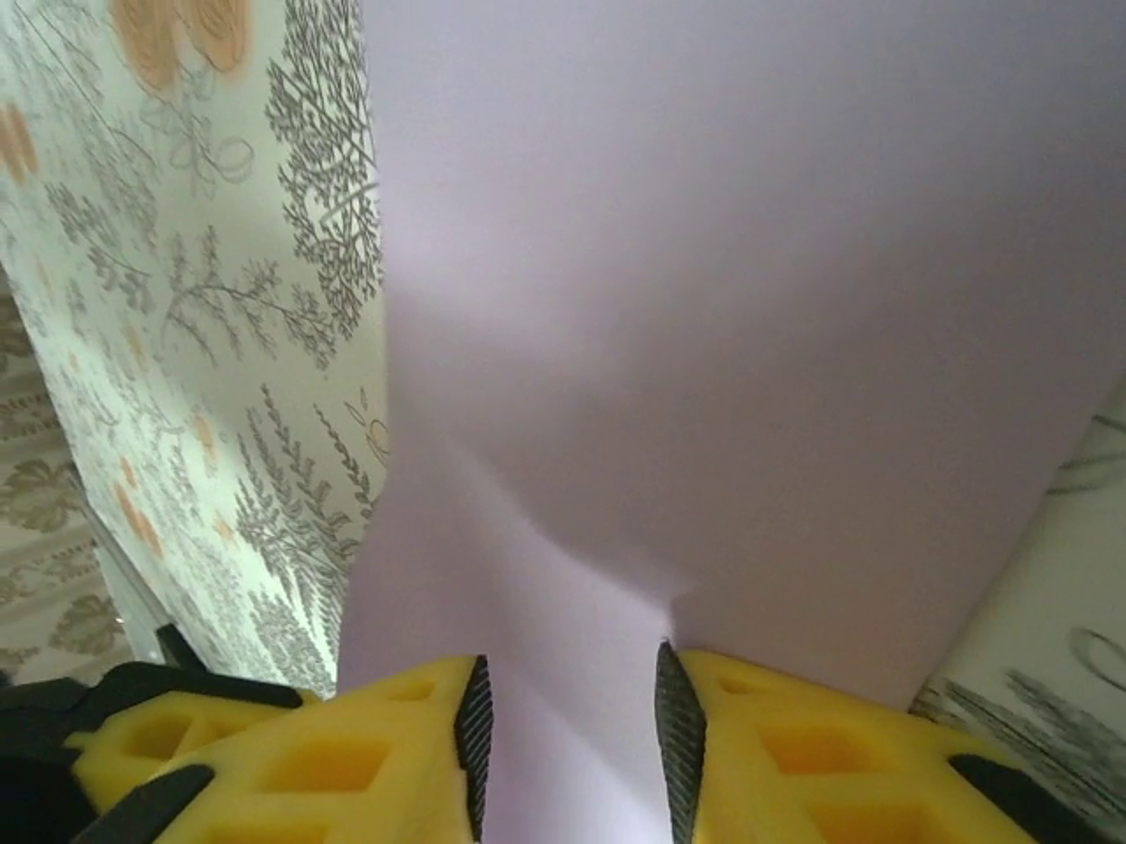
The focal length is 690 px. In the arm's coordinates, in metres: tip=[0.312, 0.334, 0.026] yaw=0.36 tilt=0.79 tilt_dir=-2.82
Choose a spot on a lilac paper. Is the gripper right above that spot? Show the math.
Lilac paper: pixel (757, 303)
Going straight down, the gripper lands at: (640, 633)
Offset right in the image ~ 0.014 m
Offset up in the image ~ 0.052 m
Image right, in the arm's axes = (cos(yaw), sin(yaw)) = (cos(0.36), sin(0.36)) = (0.936, 0.352)
Image up, in the arm's axes = (-sin(yaw), cos(yaw)) = (-0.352, 0.936)
Move = offset right * image right + offset up * image up = 0.014 * (0.936, 0.352) + 0.052 * (-0.352, 0.936) = (-0.005, 0.054) m
Target = tip + move = (0.312, 0.334) + (-0.005, 0.054) = (0.307, 0.388) m
Length of the move = sqrt((-0.005)**2 + 0.054**2) = 0.054 m
Lined up (within 0.02 m)? 0.054 >= 0.02, so no
